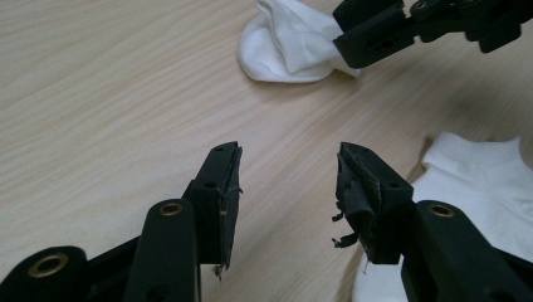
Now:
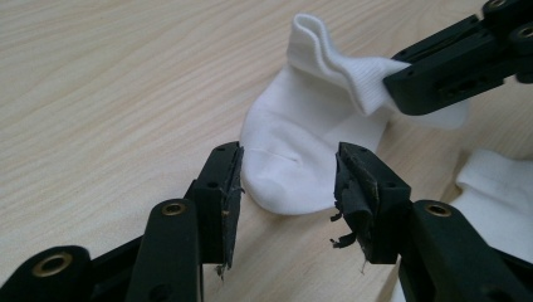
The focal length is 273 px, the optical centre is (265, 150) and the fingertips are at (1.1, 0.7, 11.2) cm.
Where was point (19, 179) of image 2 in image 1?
[6, 163]
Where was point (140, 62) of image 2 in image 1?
[123, 53]
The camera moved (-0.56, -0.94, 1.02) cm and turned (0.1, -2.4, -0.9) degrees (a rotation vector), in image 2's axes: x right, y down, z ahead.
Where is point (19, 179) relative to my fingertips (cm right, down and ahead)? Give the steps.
Match in image 1: (6, 163)
Lens distortion: small
With the camera's turn undone = (6, 163) rotated by (-0.1, 2.4, 0.9) degrees = (27, 159)
Shift in y = 159 - 179 = -20 px
Pixels from centre = 159 - 150 = 9 px
Depth = (focal length * move down - pixels from centre * move ahead) / shift = (273 * (-0.94) - 9 * 1.02) / (-20) = (-256.62 - 9.18) / (-20) = -265.8 / (-20) = 13.3 cm
Right of the camera = (x - centre x) * depth / focal length = (19 - 265) * 13.3 / 273 = -12.0 cm
Down from the camera = (y - centre y) * depth / focal length = (179 - 150) * 13.3 / 273 = 1.4 cm
Offset = (right, down, depth) - fingertips = (-12.0, 1.4, 13.3) - (1.1, 0.7, 11.2) = (-13.1, 0.7, 2.1) cm
Would the fingertips close on that exact spot? no
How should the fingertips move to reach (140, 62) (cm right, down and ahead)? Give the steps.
Match in image 1: (123, 53)
Lens distortion: small
With the camera's turn undone = (123, 53) rotated by (-0.1, 2.4, 0.9) degrees = (139, 53)
Shift in y = 53 - 62 = -9 px, too small to triangulate
Depth by eye ~ 18.3 cm
Right of the camera ~ -8.5 cm
Down from the camera ~ -6.0 cm
Offset = (right, down, depth) - fingertips = (-8.5, -6.0, 18.3) - (1.1, 0.7, 11.2) = (-9.6, -6.7, 7.1) cm
Would the fingertips close on that exact spot? no
